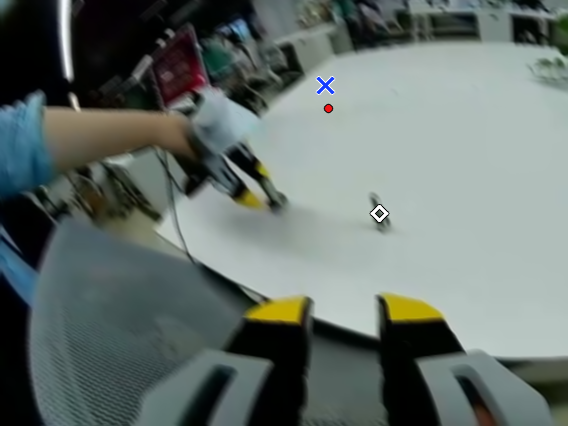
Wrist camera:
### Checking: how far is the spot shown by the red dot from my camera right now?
Around 661 mm

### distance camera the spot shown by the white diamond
Around 299 mm

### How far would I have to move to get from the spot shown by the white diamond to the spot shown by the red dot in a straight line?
Around 471 mm

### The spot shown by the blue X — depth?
Around 815 mm

